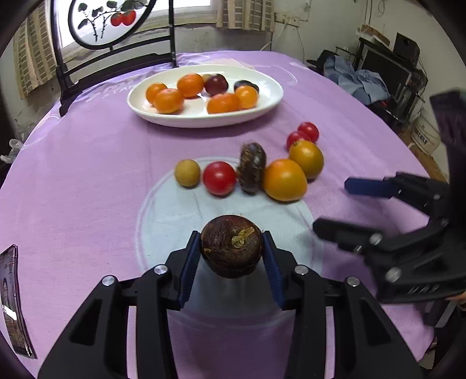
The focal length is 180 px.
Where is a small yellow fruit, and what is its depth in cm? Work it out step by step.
Position in the image: (186, 169)
Edge pixels: (187, 159), (187, 187)
Size in pixels = 187 - 159 = 28 px
Actual size ≈ 2.5 cm
Depth = focal length · actual size / size in pixels = 180 · 2.5 / 28 = 16.1 cm
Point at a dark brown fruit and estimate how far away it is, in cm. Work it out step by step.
Position in the image: (232, 246)
Edge pixels: (201, 248), (262, 245)
Size in pixels = √((262 - 201)² + (248 - 245)²) = 61 px
Actual size ≈ 3.7 cm
Depth = focal length · actual size / size in pixels = 180 · 3.7 / 61 = 10.9 cm
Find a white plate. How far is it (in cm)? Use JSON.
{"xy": [193, 116], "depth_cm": 17.6}
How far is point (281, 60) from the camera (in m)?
0.454
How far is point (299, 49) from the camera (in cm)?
92.9
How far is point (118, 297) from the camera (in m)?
0.057
